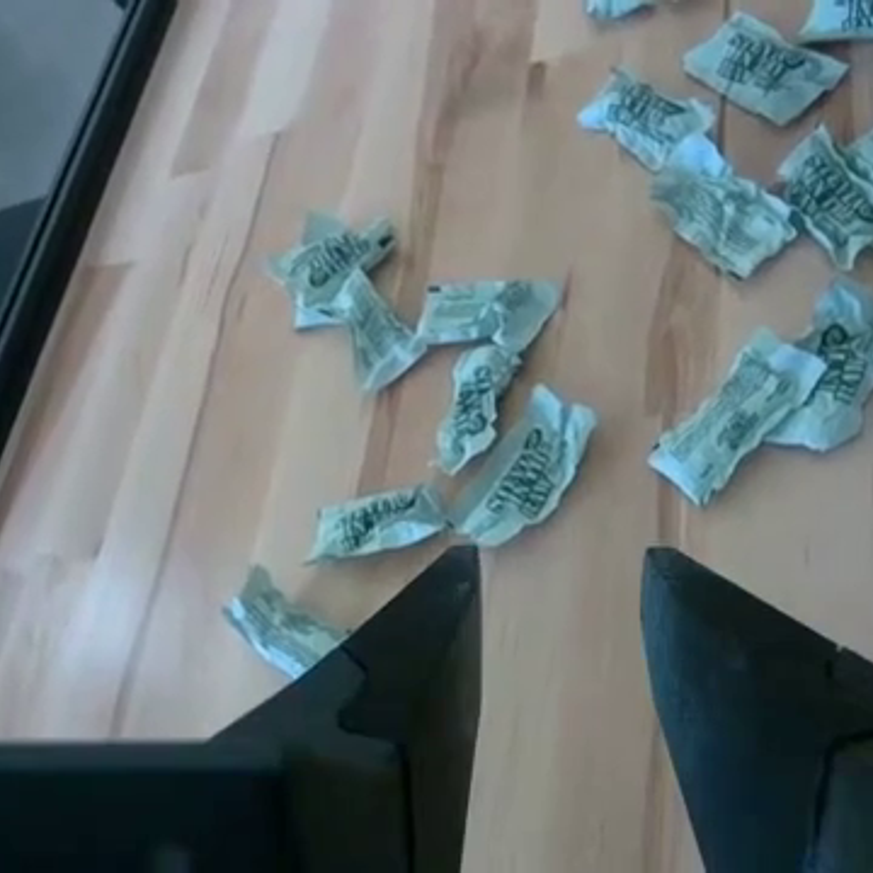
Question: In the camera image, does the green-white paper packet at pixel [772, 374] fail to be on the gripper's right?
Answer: No.

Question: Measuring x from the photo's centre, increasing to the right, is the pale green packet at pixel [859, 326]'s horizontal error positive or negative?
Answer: Positive.

